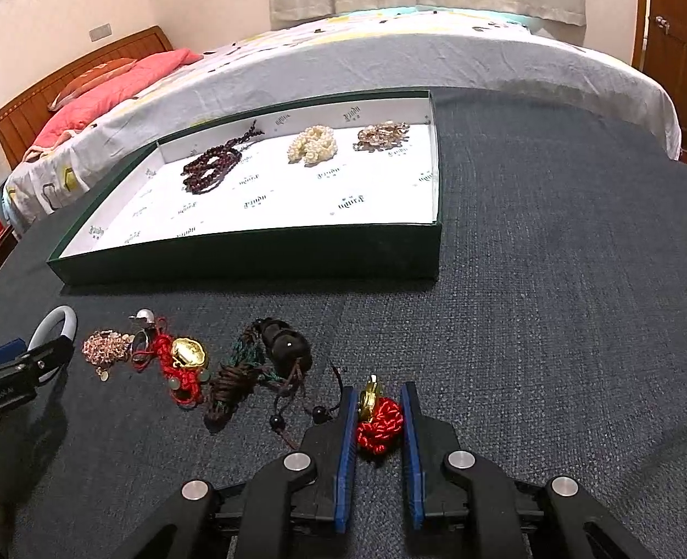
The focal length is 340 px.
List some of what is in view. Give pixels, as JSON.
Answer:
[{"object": "dark cord bracelet", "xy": [260, 371]}, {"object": "red knotted cord charm", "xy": [382, 424]}, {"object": "wooden door", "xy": [677, 27]}]

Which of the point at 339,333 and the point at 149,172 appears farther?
the point at 149,172

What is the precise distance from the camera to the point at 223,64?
26.60 inches

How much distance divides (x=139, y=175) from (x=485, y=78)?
475mm

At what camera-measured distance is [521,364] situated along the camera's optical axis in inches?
4.77

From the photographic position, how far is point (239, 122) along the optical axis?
325 mm

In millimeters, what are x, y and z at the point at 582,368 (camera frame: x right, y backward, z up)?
(101, -112, -36)

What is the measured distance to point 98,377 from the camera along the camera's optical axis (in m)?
0.161

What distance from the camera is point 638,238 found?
0.155 m

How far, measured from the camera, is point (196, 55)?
1329 mm

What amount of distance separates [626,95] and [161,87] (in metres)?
1.137

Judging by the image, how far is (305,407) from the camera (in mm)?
128

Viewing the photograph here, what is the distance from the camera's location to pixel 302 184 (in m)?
0.247

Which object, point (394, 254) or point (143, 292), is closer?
point (394, 254)

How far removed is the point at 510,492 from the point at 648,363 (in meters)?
0.114

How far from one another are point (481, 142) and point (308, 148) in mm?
151

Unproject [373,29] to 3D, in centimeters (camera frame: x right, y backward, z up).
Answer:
(4.4, -55.8, 52.4)

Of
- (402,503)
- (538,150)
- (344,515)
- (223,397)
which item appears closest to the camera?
(344,515)
